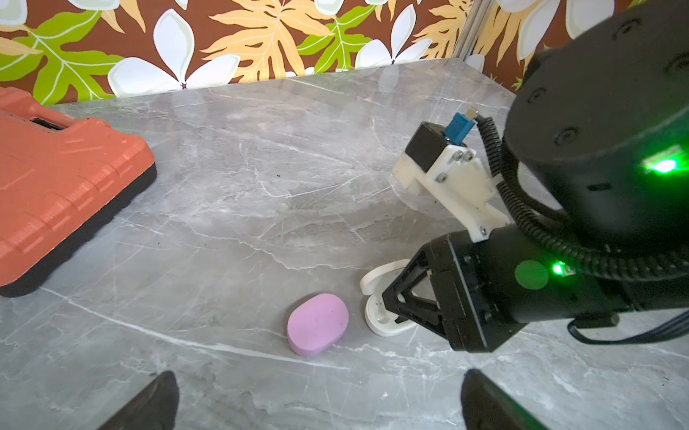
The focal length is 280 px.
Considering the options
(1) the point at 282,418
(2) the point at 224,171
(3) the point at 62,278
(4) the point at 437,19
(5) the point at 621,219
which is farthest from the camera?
(4) the point at 437,19

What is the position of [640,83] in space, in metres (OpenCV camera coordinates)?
(0.082, -0.034, 0.089)

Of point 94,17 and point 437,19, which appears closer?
point 94,17

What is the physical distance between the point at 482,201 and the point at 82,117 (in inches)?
21.65

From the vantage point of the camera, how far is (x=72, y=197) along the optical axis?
0.248 meters

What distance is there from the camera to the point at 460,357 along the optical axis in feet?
0.926

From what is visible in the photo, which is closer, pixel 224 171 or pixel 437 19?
pixel 224 171

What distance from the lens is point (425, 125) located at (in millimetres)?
222

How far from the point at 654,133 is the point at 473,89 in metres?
0.695

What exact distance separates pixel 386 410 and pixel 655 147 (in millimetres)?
237

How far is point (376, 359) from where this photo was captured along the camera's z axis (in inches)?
10.39

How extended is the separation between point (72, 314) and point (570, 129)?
36.3cm

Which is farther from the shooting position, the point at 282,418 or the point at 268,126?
the point at 268,126

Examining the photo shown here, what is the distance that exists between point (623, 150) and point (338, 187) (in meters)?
0.331

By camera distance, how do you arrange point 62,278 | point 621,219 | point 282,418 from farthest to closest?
point 62,278, point 282,418, point 621,219

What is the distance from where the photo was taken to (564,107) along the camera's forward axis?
0.342 feet

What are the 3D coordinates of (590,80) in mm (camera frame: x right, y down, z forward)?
(78, -40, 101)

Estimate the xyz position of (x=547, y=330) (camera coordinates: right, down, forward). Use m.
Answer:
(0.214, 0.116, 0.320)

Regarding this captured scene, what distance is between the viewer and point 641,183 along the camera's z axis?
87mm

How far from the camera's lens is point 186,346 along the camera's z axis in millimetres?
237

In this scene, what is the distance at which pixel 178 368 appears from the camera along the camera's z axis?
0.737ft

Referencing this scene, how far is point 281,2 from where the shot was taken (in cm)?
52.9

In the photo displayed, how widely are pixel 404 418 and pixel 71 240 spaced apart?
34.7cm
